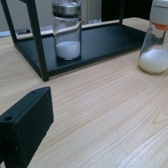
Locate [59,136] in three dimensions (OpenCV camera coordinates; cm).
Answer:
(-2.9, 6.4, 19.1)

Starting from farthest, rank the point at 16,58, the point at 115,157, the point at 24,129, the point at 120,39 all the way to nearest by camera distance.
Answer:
the point at 120,39 > the point at 16,58 > the point at 115,157 > the point at 24,129

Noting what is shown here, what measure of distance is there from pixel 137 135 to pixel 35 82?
0.196 metres

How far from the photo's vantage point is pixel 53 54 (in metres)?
0.365

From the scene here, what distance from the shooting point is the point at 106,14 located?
1557 millimetres

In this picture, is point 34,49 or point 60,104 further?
point 34,49

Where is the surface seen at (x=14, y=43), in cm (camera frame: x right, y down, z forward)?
(-17.7, -10.4, 41.0)

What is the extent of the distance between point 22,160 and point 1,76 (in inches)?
10.81

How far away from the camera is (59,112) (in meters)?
0.224

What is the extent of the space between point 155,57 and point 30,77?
0.799 feet

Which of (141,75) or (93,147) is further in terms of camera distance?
(141,75)

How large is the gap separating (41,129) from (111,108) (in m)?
0.159

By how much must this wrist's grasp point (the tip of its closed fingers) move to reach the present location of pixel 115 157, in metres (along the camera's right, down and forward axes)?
(0.011, 0.075, 0.054)

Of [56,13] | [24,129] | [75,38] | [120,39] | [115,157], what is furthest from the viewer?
[120,39]

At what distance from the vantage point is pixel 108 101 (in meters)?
0.240

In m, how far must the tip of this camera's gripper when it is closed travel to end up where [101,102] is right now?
0.131

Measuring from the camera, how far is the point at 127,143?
17.8cm

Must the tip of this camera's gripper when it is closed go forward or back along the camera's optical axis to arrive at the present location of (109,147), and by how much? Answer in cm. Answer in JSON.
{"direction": "forward", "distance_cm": 6.5}

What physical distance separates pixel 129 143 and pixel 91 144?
0.046 metres

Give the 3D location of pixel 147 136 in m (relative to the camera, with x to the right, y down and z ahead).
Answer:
(0.081, 0.067, 0.185)

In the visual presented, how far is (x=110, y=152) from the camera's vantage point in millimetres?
170

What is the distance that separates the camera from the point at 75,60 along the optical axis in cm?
33.9

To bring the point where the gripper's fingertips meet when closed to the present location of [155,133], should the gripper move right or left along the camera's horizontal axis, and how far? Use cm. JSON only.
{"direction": "right", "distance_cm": 7.0}

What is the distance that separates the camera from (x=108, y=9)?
1519 mm

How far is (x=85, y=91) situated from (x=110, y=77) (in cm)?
6.7

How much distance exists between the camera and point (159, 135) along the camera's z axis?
18.6 cm
